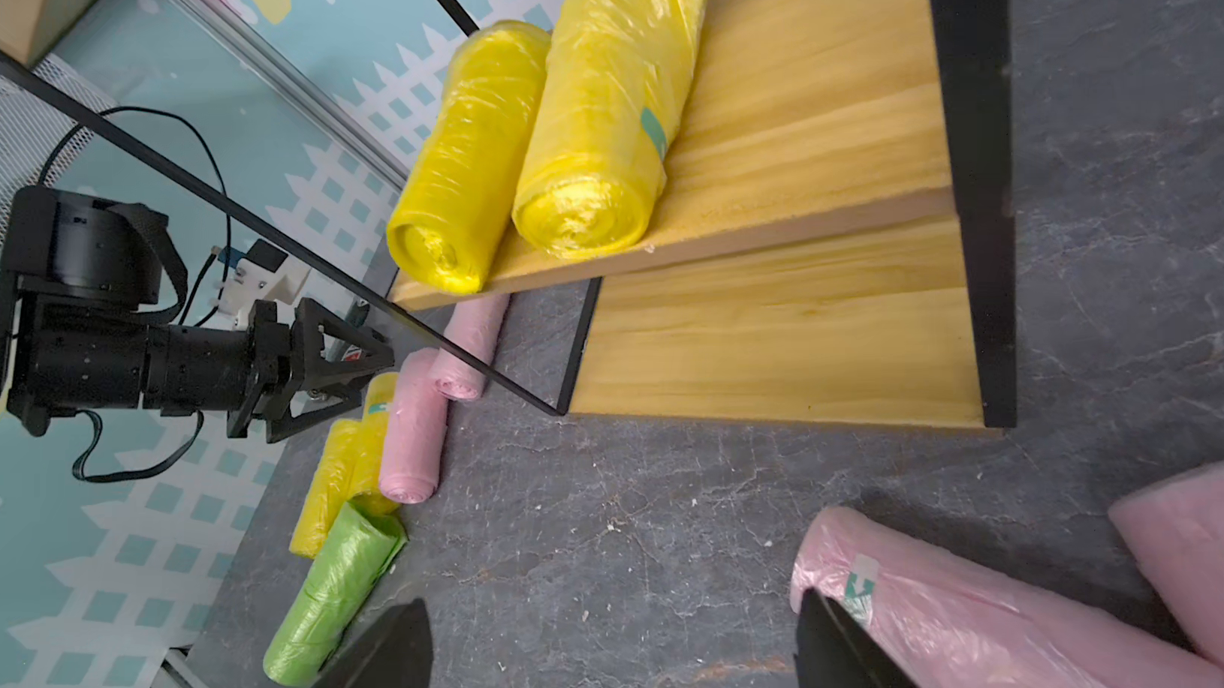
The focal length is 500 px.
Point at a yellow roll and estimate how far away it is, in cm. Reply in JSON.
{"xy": [453, 210], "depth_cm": 21.6}
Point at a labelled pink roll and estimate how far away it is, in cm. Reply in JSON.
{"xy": [1034, 663], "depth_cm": 17.6}
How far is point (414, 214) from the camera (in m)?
0.211
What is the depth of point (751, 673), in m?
0.267
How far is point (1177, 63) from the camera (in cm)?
27.9
